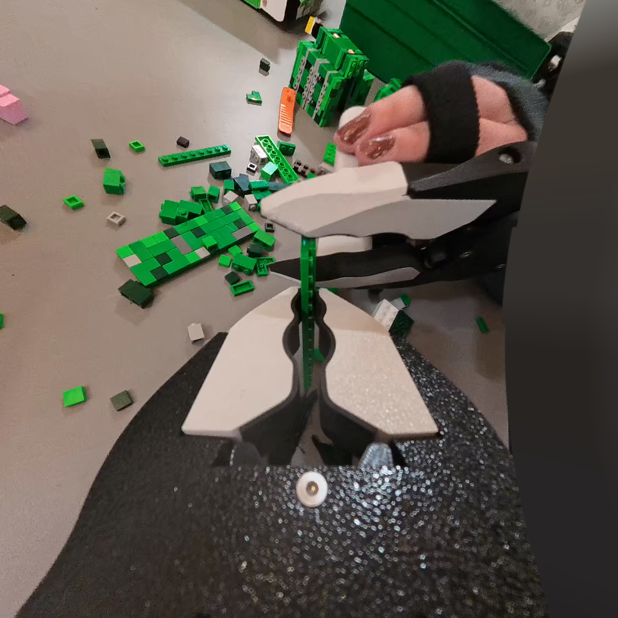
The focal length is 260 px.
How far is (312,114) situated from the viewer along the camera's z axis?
12.35 inches

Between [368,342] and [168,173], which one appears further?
[168,173]

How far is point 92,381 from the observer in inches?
5.54

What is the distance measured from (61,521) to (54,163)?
0.719 feet

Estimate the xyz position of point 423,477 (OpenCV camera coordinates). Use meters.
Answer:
(0.023, 0.034, 0.052)

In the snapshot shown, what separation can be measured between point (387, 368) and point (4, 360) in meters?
0.19

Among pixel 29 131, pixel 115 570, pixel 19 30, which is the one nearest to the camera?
pixel 115 570

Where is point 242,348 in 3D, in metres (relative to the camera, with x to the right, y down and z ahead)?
(-0.023, 0.013, 0.088)

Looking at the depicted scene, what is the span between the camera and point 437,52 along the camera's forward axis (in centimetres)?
37.3

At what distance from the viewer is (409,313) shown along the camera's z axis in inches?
9.53

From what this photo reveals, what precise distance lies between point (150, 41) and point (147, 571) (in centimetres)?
41.8

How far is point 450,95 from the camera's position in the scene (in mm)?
104

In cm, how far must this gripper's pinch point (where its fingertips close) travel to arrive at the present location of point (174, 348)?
9.2

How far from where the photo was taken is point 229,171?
228 mm

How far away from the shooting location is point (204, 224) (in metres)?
0.20

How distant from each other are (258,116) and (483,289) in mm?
316

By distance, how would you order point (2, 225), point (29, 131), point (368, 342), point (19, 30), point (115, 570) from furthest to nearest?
point (19, 30) → point (29, 131) → point (2, 225) → point (368, 342) → point (115, 570)

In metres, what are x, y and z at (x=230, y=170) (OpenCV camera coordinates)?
(-0.069, -0.121, 0.227)

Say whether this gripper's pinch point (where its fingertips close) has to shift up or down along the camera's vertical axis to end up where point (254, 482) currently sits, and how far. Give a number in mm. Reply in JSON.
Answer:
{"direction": "down", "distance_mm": 43}

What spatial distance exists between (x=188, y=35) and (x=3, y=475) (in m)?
0.43

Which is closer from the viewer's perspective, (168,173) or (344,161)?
(344,161)

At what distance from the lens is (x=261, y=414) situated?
6.7 centimetres

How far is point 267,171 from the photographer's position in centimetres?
24.1

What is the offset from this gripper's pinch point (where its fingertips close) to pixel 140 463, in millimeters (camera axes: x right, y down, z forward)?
(-37, 43, -87)

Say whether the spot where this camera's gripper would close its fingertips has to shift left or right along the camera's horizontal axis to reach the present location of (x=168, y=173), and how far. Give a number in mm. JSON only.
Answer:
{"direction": "left", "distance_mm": 115}

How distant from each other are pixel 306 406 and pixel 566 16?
0.53 metres

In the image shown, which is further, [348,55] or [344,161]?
[348,55]
